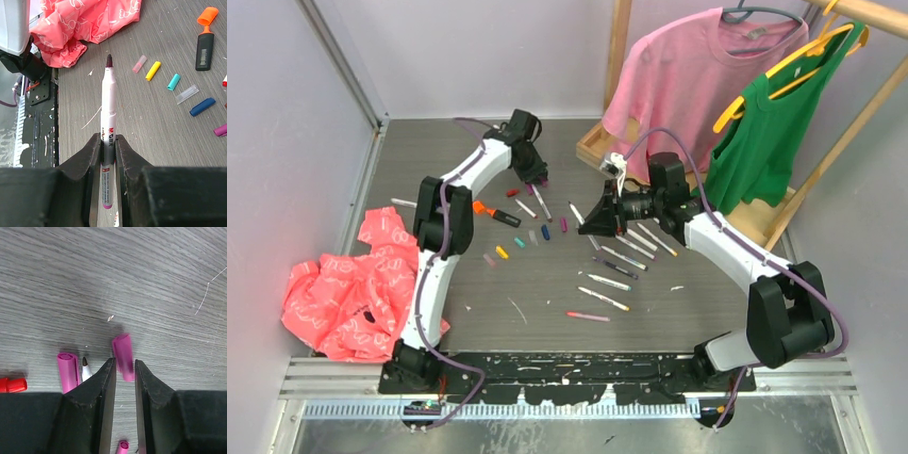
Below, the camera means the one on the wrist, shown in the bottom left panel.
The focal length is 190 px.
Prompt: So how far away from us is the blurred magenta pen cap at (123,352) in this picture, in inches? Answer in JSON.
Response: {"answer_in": 5.7}

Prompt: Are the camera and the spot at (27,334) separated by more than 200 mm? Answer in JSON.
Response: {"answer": false}

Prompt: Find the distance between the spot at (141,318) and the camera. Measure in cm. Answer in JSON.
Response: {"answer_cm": 14.5}

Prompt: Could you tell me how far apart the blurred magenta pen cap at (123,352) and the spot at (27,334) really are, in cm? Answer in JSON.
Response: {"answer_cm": 6.8}

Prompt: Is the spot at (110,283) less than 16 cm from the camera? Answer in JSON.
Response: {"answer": true}

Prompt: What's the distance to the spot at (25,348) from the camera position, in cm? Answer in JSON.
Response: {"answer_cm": 12.8}

